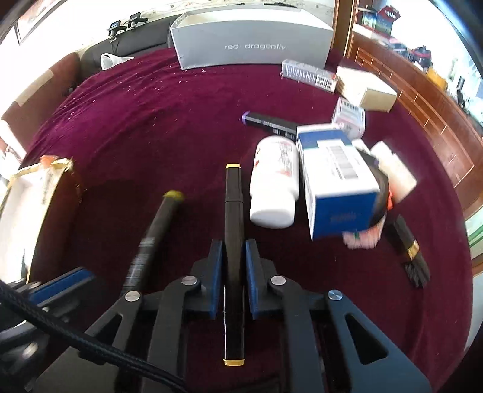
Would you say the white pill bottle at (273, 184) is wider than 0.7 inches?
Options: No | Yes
Yes
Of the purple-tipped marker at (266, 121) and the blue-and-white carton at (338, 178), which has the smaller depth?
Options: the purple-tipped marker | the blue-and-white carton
the blue-and-white carton
